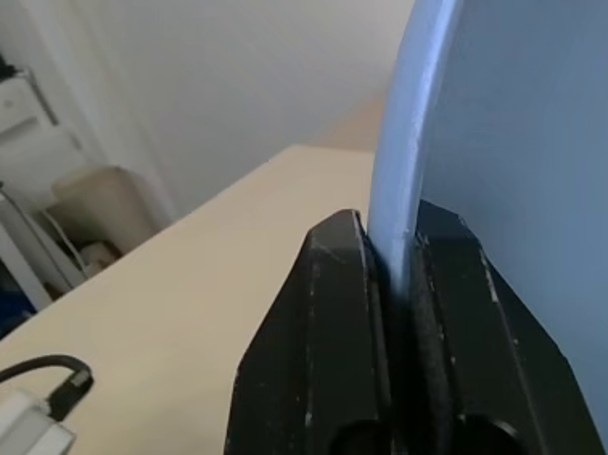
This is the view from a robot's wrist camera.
Who's farther from the camera here, point (308, 325) or point (510, 245)? Answer: Point (510, 245).
How far away from the viewer does point (407, 309) sit? Answer: 0.075 metres.
Tell me if point (499, 291) is nearer to the camera than 0.1 metres. Answer: Yes.
Taking depth into account, what's the distance between point (401, 224) and point (510, 245)? Answer: 0.047 metres.
Which one is more distant from the lens: point (401, 224) or point (583, 82)? Answer: Point (583, 82).
Let me know the depth of point (504, 137). Answer: 0.111 metres.
Using depth, how far is point (407, 309) from point (504, 137)? Answer: 0.051 metres.
